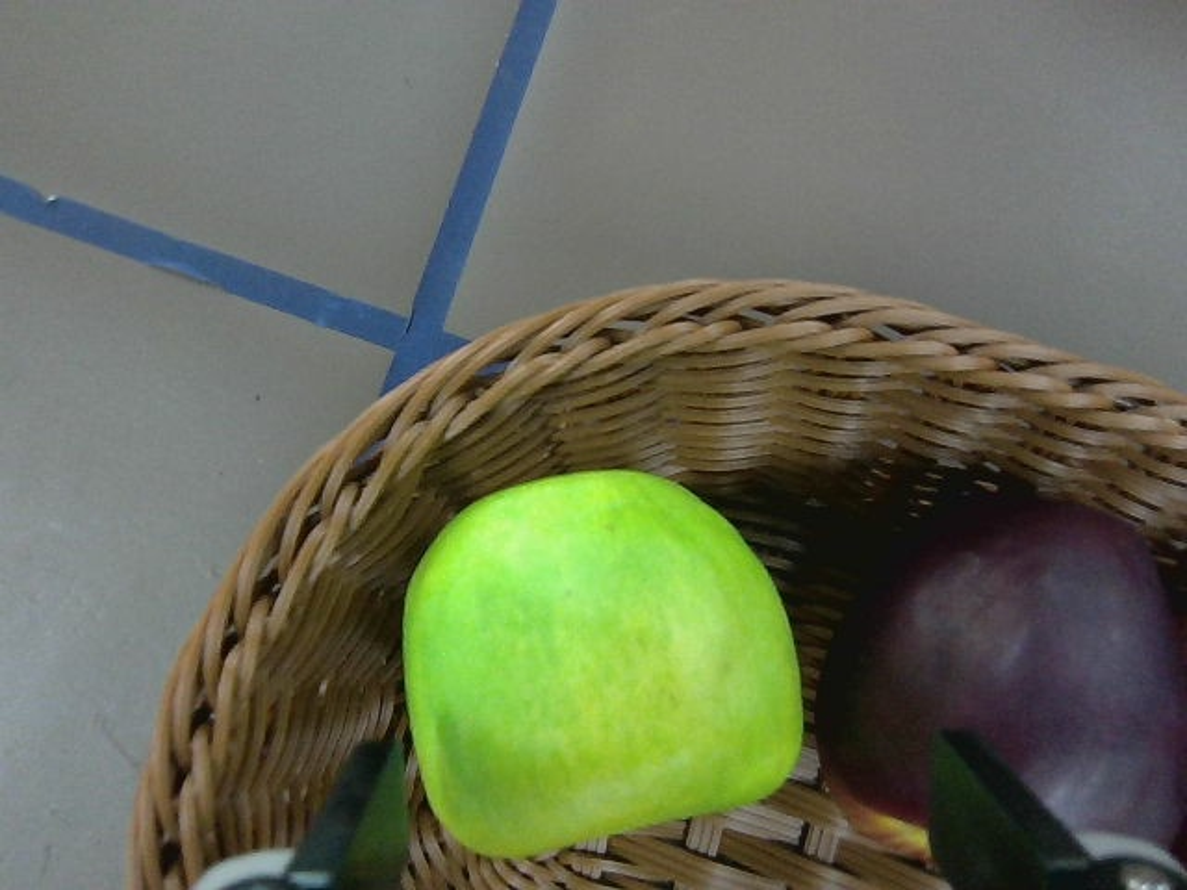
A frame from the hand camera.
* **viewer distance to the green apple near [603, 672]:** 15.6 cm
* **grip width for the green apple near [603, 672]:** 7.6 cm
